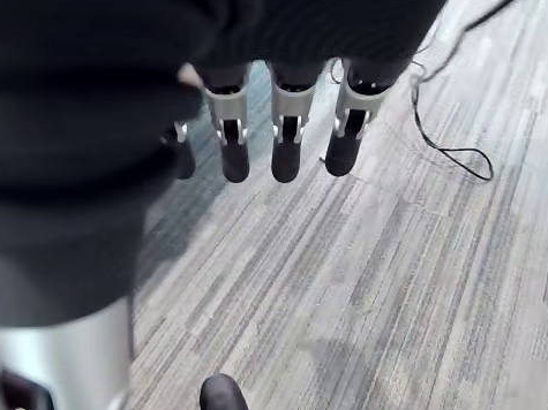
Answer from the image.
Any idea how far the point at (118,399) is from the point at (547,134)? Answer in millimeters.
~1107 millimeters.

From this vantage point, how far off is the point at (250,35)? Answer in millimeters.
~74 millimeters.

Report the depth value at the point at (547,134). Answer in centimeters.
~91.0 centimeters.

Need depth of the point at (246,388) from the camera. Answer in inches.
~21.5 inches.

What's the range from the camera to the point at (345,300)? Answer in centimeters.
~63.6 centimeters.

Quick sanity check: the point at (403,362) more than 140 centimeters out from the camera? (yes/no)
No.

